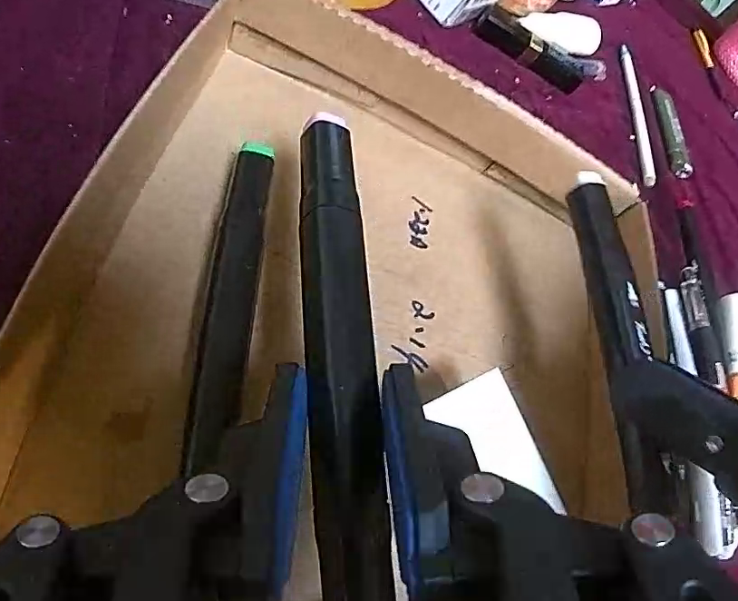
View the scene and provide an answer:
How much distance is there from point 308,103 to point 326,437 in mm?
147

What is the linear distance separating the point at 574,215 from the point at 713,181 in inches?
11.54

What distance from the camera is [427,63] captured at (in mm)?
204

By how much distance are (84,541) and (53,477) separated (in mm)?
68

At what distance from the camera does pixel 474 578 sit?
0.072m

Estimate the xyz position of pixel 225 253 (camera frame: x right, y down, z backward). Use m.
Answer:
(-0.042, -0.013, -0.160)

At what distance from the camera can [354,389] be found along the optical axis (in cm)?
12.3

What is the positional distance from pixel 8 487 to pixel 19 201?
0.090 metres

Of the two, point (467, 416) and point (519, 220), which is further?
point (519, 220)

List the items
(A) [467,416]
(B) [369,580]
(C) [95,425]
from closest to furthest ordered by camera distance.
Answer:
(B) [369,580]
(C) [95,425]
(A) [467,416]

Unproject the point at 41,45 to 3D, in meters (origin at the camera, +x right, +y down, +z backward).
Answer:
(-0.125, -0.094, -0.169)

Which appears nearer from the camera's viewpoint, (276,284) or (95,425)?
(95,425)

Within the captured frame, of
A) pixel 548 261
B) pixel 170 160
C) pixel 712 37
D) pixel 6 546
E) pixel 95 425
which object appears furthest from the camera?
pixel 712 37

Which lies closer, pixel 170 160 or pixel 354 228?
pixel 354 228

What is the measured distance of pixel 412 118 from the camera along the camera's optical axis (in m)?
0.229

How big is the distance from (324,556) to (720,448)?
0.337ft

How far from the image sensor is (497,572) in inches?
2.71

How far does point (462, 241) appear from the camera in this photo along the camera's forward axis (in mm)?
224

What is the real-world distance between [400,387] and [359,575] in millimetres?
42

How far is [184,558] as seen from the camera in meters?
0.068

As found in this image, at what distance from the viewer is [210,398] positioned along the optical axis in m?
0.142

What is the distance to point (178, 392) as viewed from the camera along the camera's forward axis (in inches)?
6.00

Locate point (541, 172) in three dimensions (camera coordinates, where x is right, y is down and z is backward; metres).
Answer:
(0.078, -0.056, -0.238)
